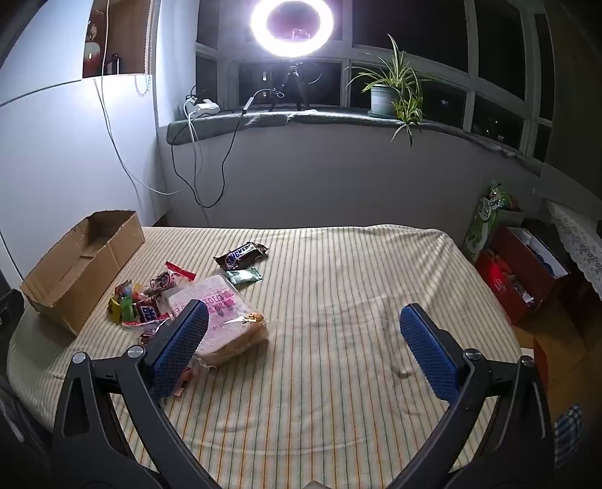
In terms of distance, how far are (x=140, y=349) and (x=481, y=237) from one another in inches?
38.12

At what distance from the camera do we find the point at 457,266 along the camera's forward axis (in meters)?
0.323

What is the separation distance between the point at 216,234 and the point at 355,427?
0.371m

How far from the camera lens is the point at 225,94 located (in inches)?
46.18

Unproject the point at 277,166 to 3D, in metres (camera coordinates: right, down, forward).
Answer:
(-0.076, -0.219, 0.689)

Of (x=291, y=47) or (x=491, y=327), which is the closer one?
(x=491, y=327)

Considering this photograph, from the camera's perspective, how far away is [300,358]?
216 mm

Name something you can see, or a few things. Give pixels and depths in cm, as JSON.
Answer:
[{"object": "bed", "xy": [339, 301], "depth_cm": 28.4}]

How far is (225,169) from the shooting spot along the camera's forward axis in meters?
0.699

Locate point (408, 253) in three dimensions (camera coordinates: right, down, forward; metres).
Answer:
(0.179, 0.027, 0.364)

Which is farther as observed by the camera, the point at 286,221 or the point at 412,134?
the point at 286,221

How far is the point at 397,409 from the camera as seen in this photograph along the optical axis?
0.160m

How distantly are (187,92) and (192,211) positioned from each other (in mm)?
526

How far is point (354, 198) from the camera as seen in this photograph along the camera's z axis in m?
0.733

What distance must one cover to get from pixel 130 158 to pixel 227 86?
926 millimetres

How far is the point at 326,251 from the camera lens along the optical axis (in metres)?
0.369

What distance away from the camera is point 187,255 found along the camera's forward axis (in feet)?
1.162

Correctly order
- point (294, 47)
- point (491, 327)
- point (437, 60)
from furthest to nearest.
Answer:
point (437, 60) → point (294, 47) → point (491, 327)
